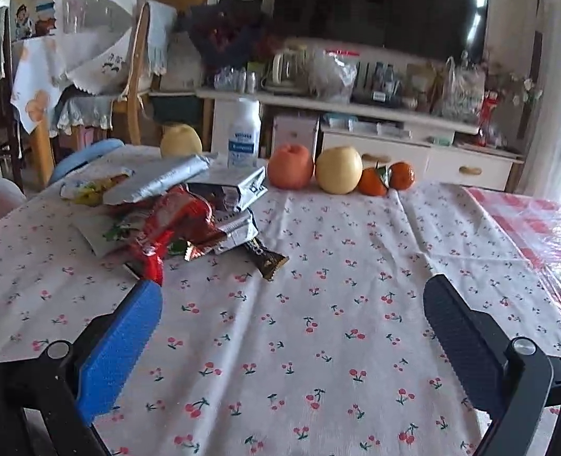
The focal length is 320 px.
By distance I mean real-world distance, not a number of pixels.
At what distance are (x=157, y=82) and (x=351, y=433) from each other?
184.9cm

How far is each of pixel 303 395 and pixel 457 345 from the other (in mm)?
167

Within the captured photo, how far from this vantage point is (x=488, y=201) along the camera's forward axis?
1.802 feet

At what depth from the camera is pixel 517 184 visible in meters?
1.487

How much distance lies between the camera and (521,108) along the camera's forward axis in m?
1.443

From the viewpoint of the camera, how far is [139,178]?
0.364 metres

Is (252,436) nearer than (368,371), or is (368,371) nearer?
(252,436)

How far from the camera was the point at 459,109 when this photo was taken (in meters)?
1.374

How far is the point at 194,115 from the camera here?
1.592 metres

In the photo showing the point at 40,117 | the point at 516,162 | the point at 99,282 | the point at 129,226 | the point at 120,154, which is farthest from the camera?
the point at 516,162

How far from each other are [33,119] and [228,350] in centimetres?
151.3

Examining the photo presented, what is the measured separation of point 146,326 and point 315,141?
1467 millimetres

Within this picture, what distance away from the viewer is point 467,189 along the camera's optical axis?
58.5 cm

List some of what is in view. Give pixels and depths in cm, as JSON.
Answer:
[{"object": "brown bar wrapper", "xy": [266, 256], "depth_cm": 34.1}]

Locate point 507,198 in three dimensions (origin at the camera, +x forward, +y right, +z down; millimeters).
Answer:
(569, 487, -50)

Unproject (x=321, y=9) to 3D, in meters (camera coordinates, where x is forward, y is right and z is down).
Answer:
(1.404, 0.209, -1.136)

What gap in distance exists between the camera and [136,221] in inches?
13.11

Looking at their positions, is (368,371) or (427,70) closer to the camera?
(368,371)
